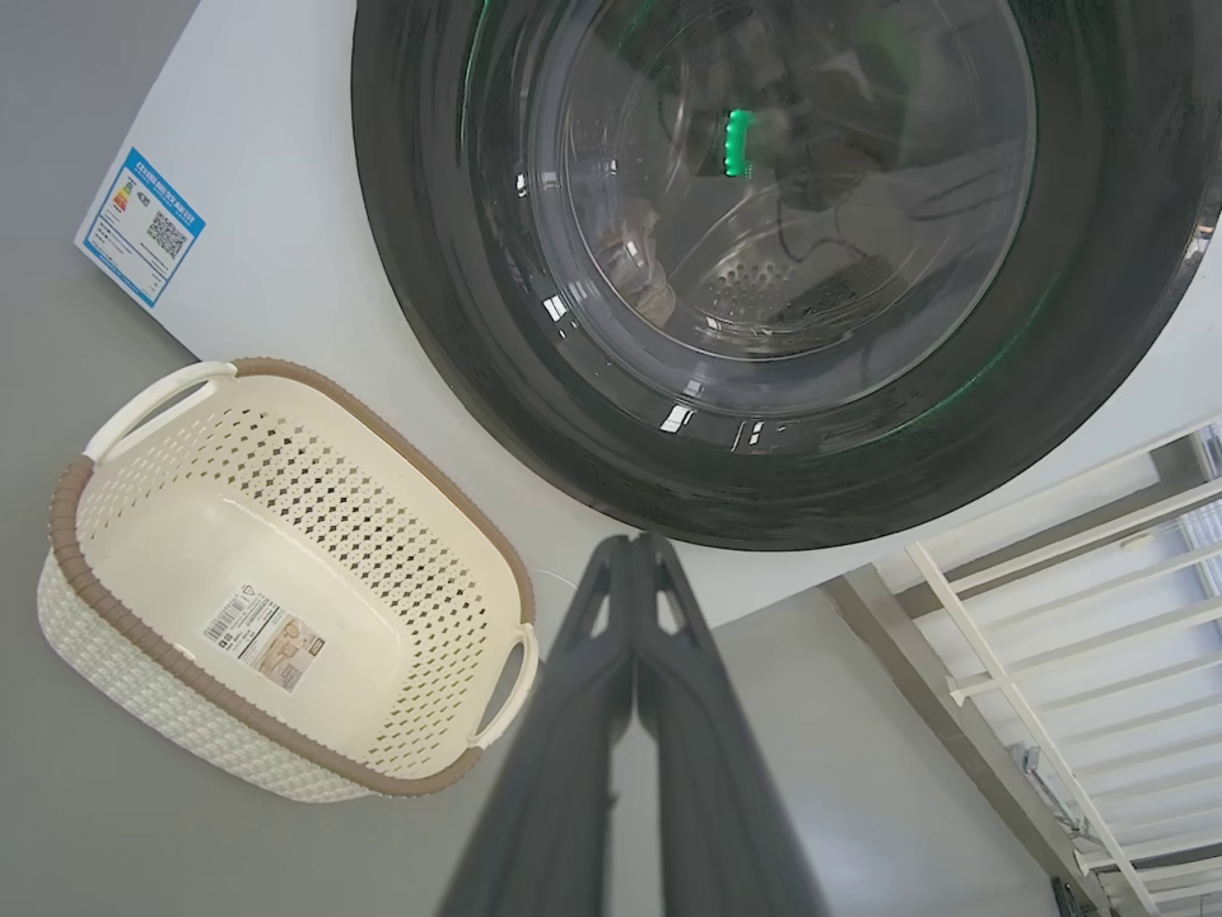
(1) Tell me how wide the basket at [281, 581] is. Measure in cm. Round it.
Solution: Approximately 28 cm
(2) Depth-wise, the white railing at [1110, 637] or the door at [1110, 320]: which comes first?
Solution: The door
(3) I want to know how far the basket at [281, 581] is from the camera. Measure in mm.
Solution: Approximately 474 mm
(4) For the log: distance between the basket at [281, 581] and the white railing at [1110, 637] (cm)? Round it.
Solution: Approximately 179 cm
